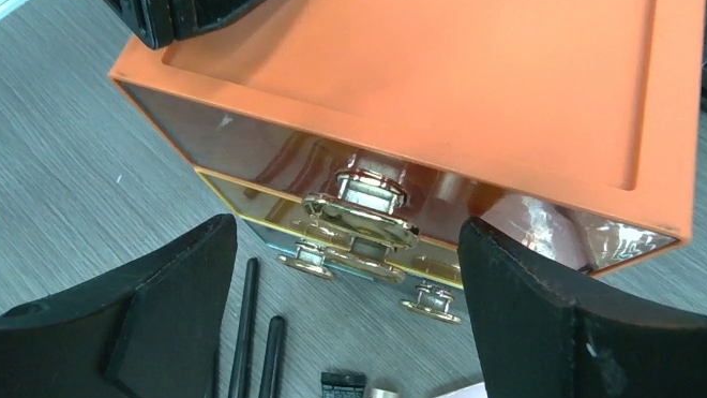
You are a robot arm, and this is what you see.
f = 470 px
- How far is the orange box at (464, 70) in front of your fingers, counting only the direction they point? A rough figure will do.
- 1 in.
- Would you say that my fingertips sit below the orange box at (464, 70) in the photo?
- Yes.
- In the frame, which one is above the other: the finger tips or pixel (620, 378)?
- The finger tips.
